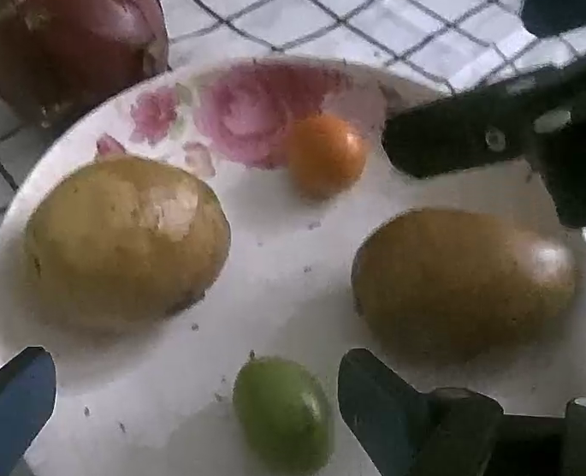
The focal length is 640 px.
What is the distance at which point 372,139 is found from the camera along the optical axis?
0.832ft

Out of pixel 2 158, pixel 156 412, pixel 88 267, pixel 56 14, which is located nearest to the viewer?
pixel 88 267

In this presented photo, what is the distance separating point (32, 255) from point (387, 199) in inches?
5.32

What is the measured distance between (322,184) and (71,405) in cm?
11.6

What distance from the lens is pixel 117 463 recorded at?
17.2 cm

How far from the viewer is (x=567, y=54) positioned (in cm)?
32.2

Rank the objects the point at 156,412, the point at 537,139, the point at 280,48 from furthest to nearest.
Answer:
the point at 280,48 > the point at 156,412 > the point at 537,139

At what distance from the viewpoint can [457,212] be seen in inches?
7.89

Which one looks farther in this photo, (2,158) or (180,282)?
(2,158)

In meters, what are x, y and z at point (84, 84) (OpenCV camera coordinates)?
(-0.076, -0.057, 0.220)

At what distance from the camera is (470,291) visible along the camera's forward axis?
0.594 feet

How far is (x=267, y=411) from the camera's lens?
16.6 cm

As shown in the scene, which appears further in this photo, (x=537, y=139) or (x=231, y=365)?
(x=231, y=365)

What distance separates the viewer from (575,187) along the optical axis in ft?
0.320

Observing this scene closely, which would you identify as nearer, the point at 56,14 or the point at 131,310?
the point at 131,310

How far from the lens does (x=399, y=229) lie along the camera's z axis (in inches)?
7.71

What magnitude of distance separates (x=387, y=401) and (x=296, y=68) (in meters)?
0.168

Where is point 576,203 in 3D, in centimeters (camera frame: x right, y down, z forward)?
(4.8, -0.5, 9.9)

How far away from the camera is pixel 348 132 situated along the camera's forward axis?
0.763 feet

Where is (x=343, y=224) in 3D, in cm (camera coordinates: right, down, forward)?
(1.9, -0.5, 23.7)

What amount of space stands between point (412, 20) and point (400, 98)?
9.7 centimetres

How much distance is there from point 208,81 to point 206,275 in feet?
0.304

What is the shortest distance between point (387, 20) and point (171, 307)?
0.211m
